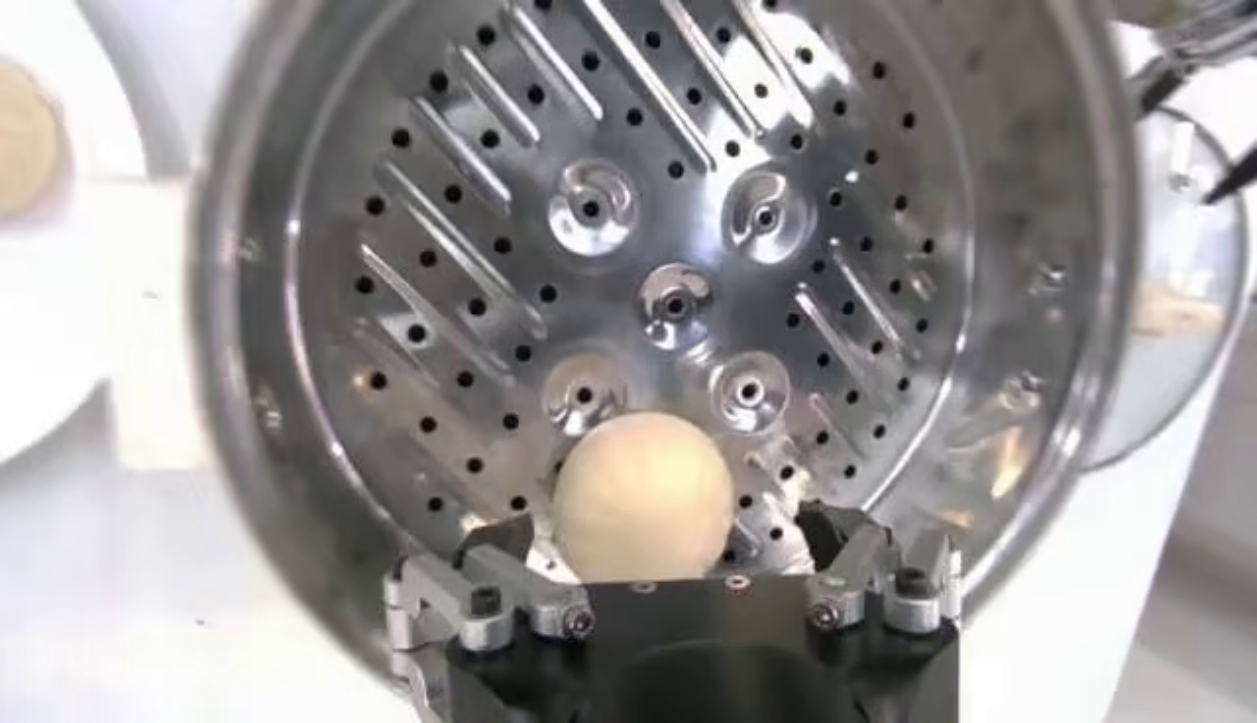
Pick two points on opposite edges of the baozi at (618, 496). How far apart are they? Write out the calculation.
True span ≈ 6.8 cm
Opposite edges: (554, 496), (731, 496)
Span in the image = 731 − 554 = 177 px
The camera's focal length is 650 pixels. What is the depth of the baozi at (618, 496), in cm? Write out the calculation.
Distance from the camera = focal length × true span ÷ span in the image = 650 × 6.8 ÷ 177 = 25.0 cm
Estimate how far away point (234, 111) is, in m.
0.154
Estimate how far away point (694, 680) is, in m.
0.128
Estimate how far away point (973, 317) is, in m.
0.289
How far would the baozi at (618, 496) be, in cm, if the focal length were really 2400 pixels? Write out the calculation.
Distance from the camera = focal length × true span ÷ span in the image = 2400 × 6.8 ÷ 177 = 92.2 cm
